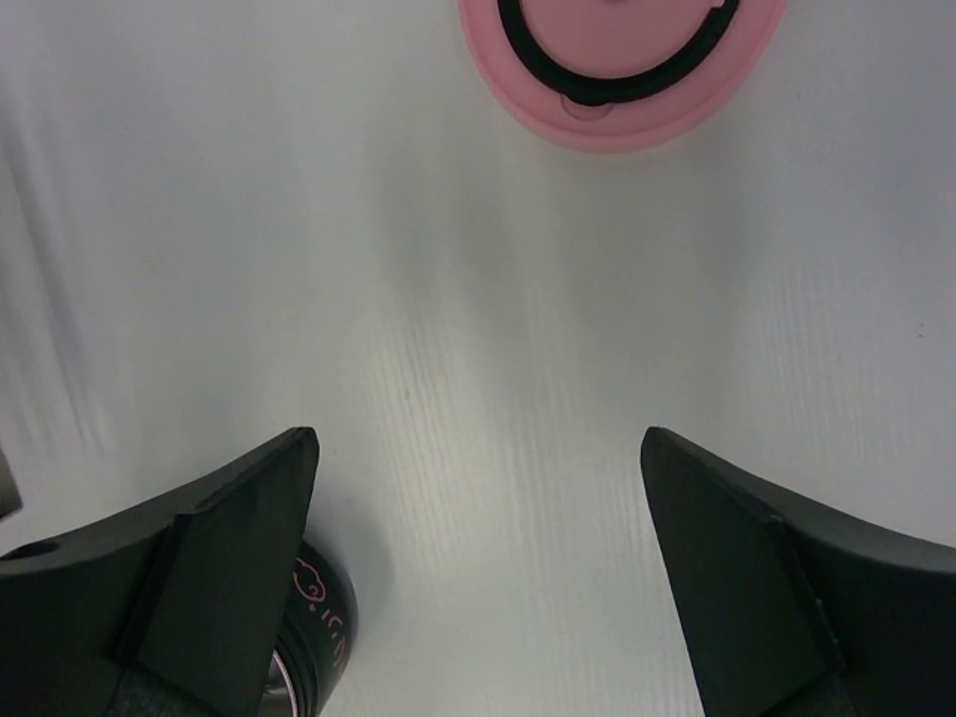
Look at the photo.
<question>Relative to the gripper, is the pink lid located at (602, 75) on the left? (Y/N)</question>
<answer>N</answer>
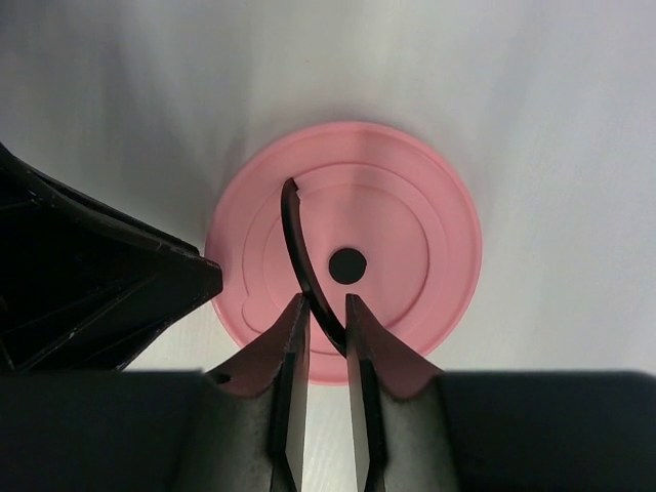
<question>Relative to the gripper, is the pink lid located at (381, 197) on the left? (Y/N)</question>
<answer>N</answer>
